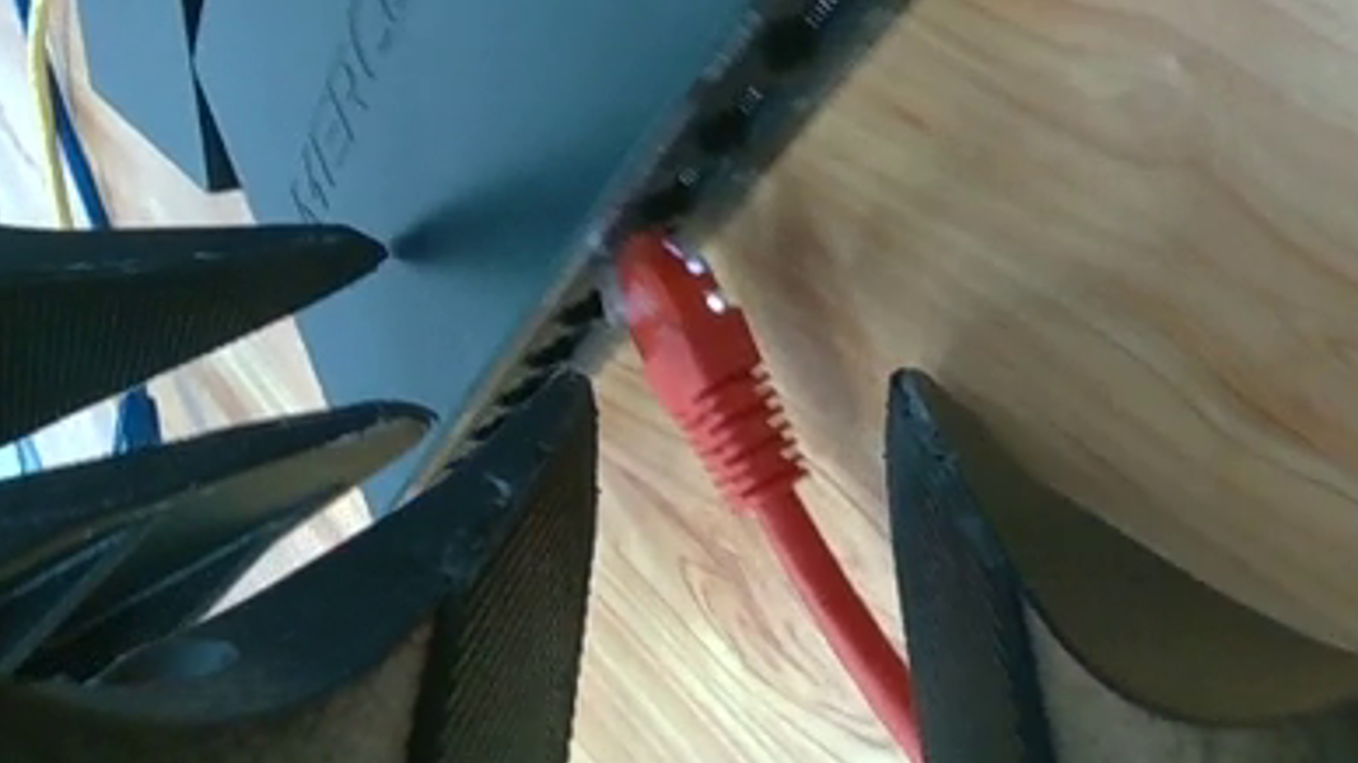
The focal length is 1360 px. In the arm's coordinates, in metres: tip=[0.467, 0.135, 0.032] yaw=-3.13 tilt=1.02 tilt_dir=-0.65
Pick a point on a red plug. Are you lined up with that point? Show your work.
Red plug: at (694, 341)
Spot straight below the gripper: (853, 359)
Error right in the picture ≈ -0.010 m
Error up in the picture ≈ 0.003 m
Picture right, in the arm's axes = (cos(yaw), sin(yaw)) = (cos(-3.13), sin(-3.13)) = (-1.000, -0.012)
Picture up, in the arm's axes = (-sin(yaw), cos(yaw)) = (0.012, -1.000)
Move = error right × picture right + error up × picture up = -0.010 × (-1.000, -0.012) + 0.003 × (0.012, -1.000) = (0.010, -0.003) m
New position = tip + move = (0.467, 0.135) + (0.010, -0.003) = (0.477, 0.132) m
Distance to move = √(0.010² + (-0.003)²) = 0.010 m
Lined up (within 0.02 m)? 0.010 < 0.02, so yes
